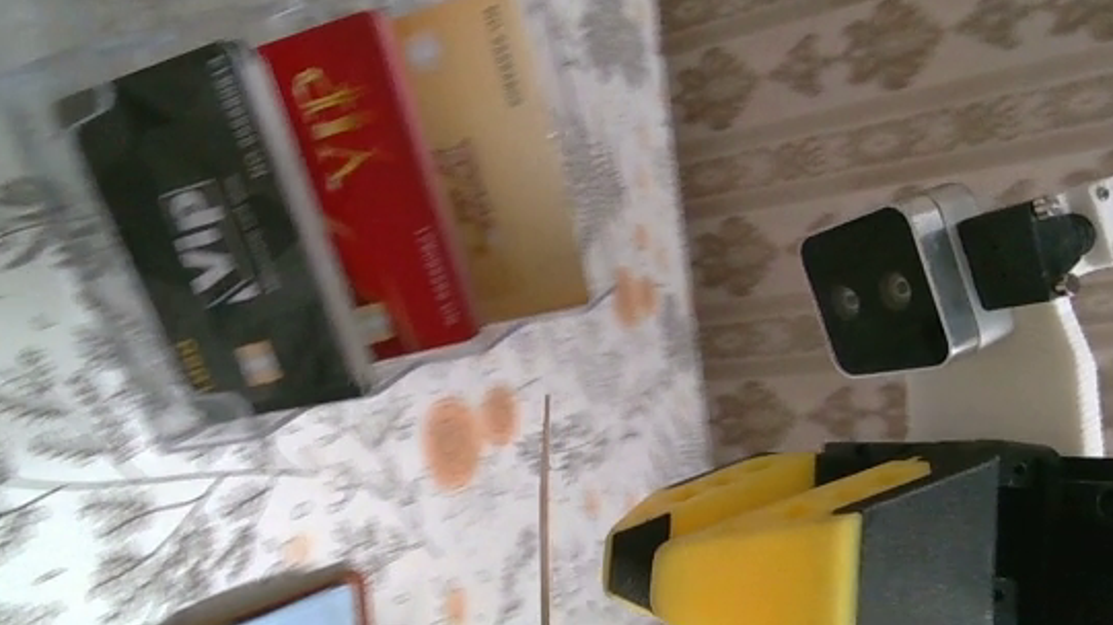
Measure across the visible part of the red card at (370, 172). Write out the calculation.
Real size: about 8.5 cm
Edges: (318, 28), (435, 349)
Apparent size = sqrt((435 - 318)^2 + (349 - 28)^2) = 342 px
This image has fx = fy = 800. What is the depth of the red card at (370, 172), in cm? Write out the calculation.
Depth = focal length * real size / apparent size = 800 * 8.5 / 342 = 19.9 cm
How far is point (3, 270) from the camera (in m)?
0.18
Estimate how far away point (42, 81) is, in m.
0.20
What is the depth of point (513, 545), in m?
0.38
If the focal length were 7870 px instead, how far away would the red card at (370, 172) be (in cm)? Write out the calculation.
Depth = focal length * real size / apparent size = 7870 * 8.5 / 342 = 195.6 cm
